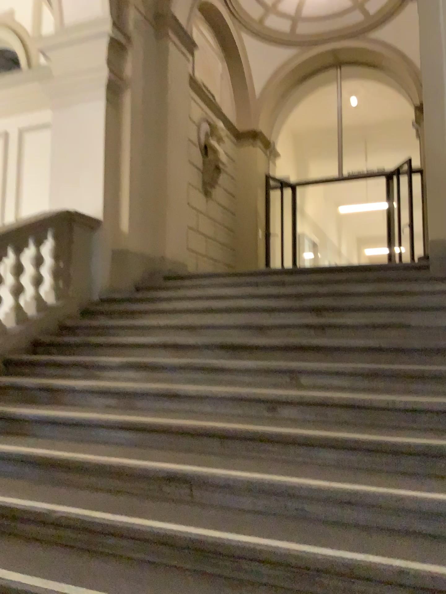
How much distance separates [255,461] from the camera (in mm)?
2379

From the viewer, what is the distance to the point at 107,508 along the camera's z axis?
2154mm

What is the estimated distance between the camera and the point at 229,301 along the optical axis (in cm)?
442

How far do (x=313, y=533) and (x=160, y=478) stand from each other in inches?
32.6

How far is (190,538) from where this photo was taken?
1908mm

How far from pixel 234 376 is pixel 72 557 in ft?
4.98

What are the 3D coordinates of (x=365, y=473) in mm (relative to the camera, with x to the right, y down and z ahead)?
(616, 780, 2182)

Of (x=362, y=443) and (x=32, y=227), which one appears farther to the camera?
(x=32, y=227)

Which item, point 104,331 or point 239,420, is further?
point 104,331

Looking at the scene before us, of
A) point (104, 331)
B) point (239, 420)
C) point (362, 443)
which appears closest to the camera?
point (362, 443)

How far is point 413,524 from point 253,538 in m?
0.61

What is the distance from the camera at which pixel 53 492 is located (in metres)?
2.33

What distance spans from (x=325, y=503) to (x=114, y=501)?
92cm

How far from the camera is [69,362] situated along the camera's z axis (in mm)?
3684

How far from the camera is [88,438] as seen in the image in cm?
276

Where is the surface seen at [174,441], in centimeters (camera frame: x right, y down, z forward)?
(-27, 78, 266)

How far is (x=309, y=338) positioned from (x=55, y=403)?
5.74ft

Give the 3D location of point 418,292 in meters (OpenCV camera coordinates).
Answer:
(1.51, -0.02, 3.89)

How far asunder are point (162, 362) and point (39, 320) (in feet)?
4.90

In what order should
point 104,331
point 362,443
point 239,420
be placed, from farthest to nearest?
point 104,331 > point 239,420 > point 362,443

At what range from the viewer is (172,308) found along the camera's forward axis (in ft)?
14.9

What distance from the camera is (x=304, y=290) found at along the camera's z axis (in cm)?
434
